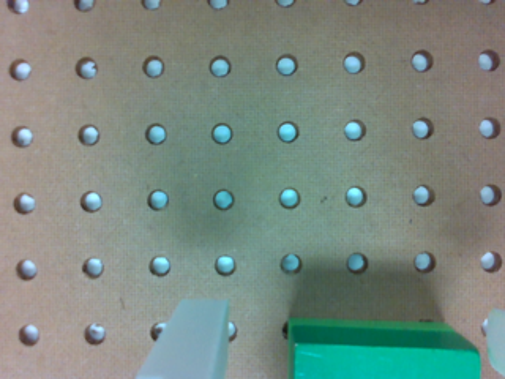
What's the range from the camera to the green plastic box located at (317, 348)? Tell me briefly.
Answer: Its depth is about 155 mm.
